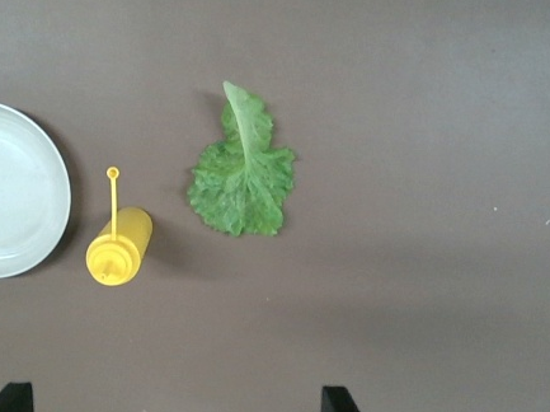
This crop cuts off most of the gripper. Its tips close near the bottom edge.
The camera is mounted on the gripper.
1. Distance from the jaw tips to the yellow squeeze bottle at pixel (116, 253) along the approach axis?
26.1 centimetres
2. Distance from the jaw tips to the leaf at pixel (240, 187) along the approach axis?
38.6 centimetres
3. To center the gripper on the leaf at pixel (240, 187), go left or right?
Right
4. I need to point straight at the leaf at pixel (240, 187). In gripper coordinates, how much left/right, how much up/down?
4.4 centimetres right / 4.9 centimetres up
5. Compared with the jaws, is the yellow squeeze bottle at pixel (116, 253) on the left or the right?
Left
